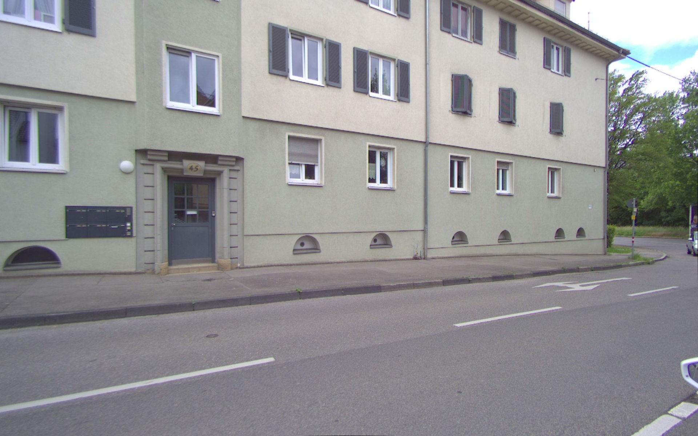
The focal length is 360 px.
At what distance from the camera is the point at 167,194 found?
9.36 meters

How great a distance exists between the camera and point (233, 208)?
32.6 feet

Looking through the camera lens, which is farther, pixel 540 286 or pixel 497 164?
pixel 497 164

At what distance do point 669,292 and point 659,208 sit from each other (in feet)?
210

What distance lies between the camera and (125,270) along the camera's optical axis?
28.3 feet

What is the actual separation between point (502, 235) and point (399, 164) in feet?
22.5

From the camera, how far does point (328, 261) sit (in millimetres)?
11360

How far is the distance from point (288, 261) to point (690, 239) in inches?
1097

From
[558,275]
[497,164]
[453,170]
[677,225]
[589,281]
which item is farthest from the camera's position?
[677,225]

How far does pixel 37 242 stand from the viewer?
776 cm

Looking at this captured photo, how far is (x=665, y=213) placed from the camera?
184 ft

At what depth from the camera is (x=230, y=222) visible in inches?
389

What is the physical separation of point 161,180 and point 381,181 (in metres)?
6.92

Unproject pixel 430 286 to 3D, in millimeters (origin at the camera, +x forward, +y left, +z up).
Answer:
(8757, -1928, -1553)

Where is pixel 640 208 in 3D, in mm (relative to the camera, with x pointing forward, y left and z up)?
(61844, -49928, 2060)

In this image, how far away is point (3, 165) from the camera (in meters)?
7.59

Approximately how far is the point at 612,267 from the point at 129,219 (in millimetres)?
16311

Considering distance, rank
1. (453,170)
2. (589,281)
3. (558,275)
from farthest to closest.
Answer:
(453,170), (558,275), (589,281)

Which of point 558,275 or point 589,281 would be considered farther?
point 558,275

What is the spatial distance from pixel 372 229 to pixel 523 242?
8.68 metres

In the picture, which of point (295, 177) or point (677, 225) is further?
point (677, 225)

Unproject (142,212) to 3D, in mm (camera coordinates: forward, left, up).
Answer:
(8782, 5134, 187)

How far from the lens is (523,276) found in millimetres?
10954
